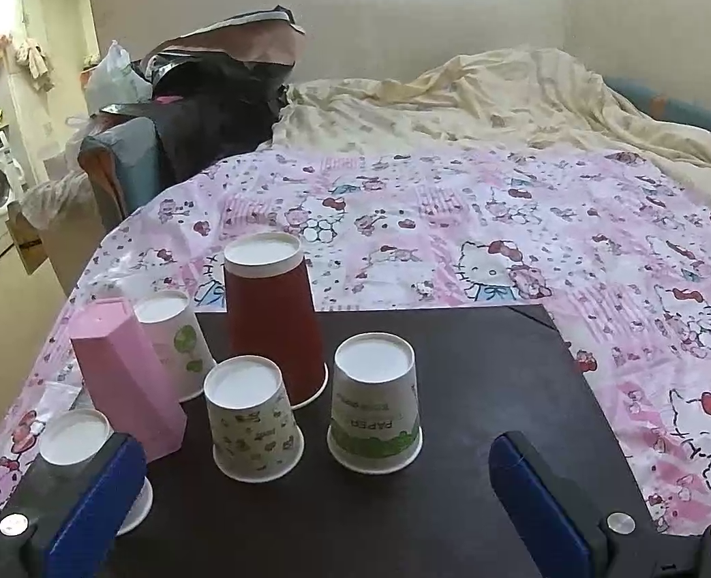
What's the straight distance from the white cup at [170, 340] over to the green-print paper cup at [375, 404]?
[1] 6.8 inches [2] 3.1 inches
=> 1
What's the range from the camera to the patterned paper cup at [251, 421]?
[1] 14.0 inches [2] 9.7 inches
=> 2
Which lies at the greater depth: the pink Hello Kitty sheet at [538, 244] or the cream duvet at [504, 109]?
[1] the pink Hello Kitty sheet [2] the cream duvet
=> 2
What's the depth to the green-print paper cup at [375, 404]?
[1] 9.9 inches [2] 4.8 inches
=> 1
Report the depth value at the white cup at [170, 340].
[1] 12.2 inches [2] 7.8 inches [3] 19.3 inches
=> 1
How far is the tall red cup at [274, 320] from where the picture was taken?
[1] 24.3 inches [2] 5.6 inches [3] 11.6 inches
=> 3
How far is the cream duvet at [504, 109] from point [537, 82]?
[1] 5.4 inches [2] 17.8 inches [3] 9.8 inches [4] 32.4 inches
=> 3
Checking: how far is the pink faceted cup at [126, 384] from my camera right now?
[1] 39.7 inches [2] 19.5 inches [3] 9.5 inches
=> 3
